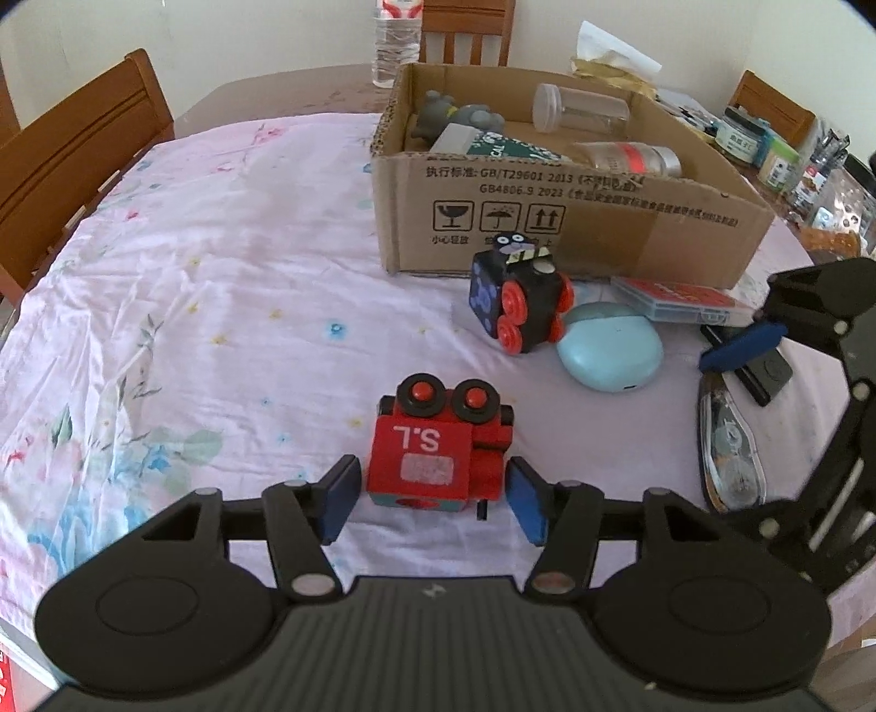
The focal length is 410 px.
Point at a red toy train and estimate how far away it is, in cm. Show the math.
Pixel: (439, 446)
Endpoints: (374, 434), (504, 453)
Apparent span = sqrt((504 - 374)^2 + (453 - 434)^2) = 131 px
True span: about 4.9 cm
Distance from the camera = focal length * true span / apparent span = 410 * 4.9 / 131 = 15.3 cm
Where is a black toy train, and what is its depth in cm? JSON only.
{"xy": [518, 295], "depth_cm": 16.1}
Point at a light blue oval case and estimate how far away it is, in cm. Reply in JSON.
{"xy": [609, 349], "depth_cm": 18.0}
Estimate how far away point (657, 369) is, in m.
0.185
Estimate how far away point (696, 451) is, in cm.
17.1
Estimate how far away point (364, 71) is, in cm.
50.6
